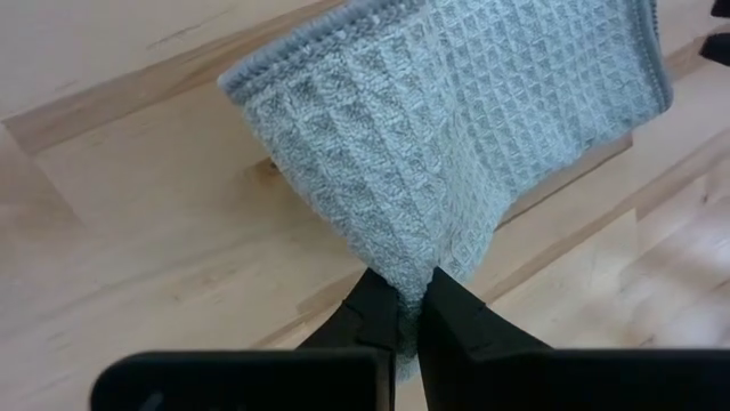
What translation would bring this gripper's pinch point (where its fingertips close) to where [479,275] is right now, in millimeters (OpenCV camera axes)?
(52, 18, 96)

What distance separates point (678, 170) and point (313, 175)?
28.2cm

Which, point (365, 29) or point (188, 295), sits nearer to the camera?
point (365, 29)

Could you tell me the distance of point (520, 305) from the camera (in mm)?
227

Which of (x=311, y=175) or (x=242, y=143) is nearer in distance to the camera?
(x=311, y=175)

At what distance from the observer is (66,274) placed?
12.8 cm

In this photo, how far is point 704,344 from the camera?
13.55 inches

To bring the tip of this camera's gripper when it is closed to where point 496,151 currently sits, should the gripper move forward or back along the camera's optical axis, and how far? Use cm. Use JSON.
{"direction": "forward", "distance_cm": 3.6}

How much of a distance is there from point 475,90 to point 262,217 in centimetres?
9.6

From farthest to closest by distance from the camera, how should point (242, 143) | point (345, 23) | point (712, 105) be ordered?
point (712, 105), point (242, 143), point (345, 23)

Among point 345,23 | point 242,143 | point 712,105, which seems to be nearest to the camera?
point 345,23

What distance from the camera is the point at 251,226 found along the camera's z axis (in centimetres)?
14.8

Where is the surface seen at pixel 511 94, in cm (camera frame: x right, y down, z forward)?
(5.6, -4.5, 14.4)

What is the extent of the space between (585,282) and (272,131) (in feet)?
0.805

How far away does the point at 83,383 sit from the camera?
5.54 inches

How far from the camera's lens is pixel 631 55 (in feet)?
0.510

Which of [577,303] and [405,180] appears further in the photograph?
[577,303]

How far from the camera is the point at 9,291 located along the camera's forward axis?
12.3cm

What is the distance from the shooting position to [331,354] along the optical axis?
0.118ft

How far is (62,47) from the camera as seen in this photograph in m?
0.111

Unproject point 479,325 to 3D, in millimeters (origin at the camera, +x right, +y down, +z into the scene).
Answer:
(20, 21, 66)

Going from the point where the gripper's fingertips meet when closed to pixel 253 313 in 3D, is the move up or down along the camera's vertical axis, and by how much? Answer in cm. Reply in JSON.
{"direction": "down", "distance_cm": 2.6}

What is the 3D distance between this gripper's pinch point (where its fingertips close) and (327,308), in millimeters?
75

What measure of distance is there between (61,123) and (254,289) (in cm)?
8.9

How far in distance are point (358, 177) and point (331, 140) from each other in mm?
10

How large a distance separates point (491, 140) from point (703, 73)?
19.5 centimetres

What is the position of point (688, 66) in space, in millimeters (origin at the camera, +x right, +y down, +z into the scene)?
(197, -88, 224)
